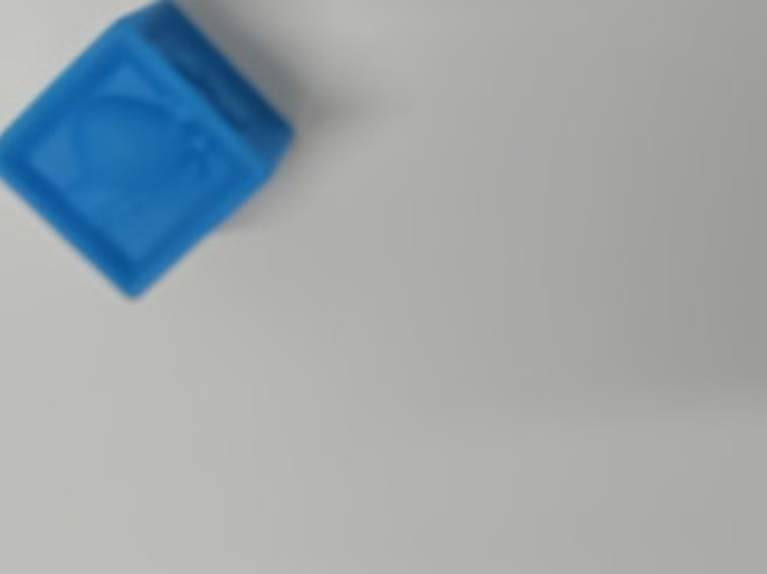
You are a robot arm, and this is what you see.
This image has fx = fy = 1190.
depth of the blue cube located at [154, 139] The blue cube located at [154, 139] sits about 30.7 cm away.
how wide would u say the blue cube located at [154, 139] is About 6.9 cm, judging by the image.
